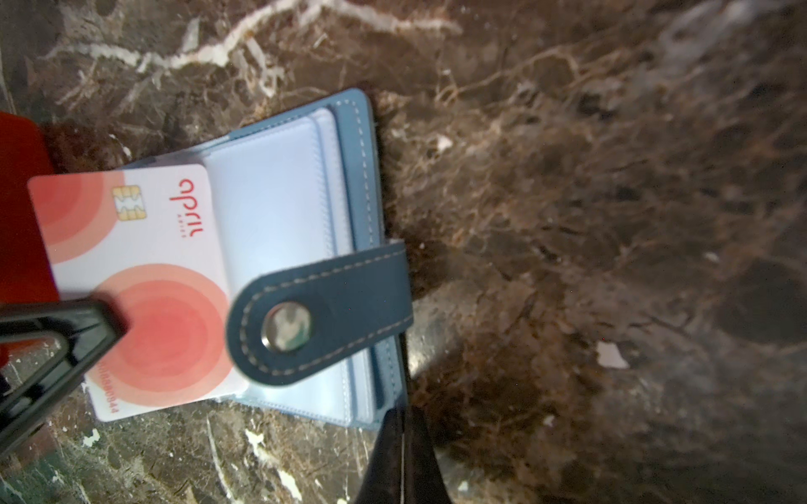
Does the card at column 127, row 226 miss out on being the more distant of it and the marble from the lens?
No.
Which way should I slide the picture under the crop box to centre the card at column 127, row 226, right or left?
Right.
Does nudging the marble toward the right edge of the picture mean closing in on the card at column 127, row 226 sideways?
No.
Rotating the picture 90 degrees counterclockwise, which would sit farther left, the card at column 127, row 226 or the marble?
The marble.
If the picture stays fixed, which way must the frame move to put the marble in the centre, left or right?
Right.
If the camera's near clipping plane were pushed steadily outward, which of the marble or the card at column 127, row 226 would get clipped first?
The marble.
